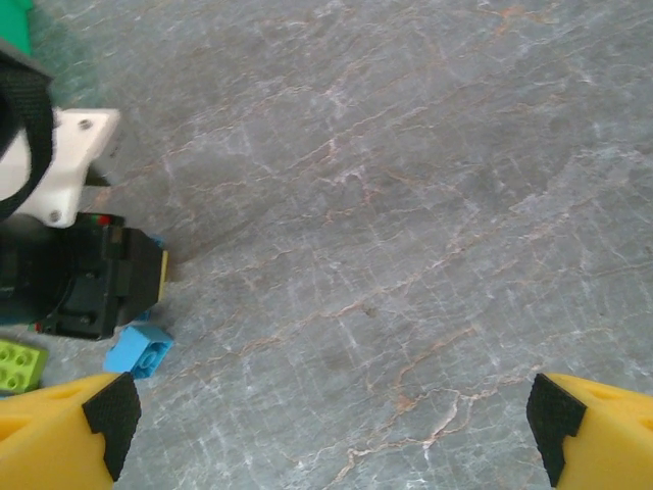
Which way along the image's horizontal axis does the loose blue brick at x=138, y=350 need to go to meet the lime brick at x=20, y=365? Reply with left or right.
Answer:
left
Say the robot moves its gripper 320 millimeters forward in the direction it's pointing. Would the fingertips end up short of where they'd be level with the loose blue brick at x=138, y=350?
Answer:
no
